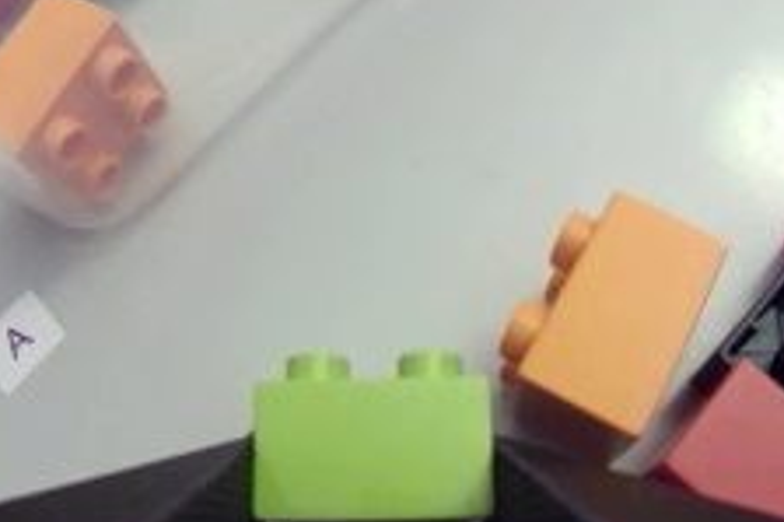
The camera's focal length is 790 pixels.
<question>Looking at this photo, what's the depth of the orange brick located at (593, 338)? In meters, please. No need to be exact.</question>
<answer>0.10 meters</answer>
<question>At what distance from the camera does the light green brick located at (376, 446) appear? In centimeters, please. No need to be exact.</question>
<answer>10 centimeters</answer>
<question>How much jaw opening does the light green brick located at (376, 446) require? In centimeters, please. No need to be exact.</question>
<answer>2 centimeters</answer>
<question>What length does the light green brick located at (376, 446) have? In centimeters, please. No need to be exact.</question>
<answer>3 centimeters</answer>
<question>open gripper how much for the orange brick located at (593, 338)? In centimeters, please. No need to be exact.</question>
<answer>2 centimeters</answer>
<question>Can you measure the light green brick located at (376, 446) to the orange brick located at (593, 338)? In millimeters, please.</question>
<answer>33 millimeters</answer>
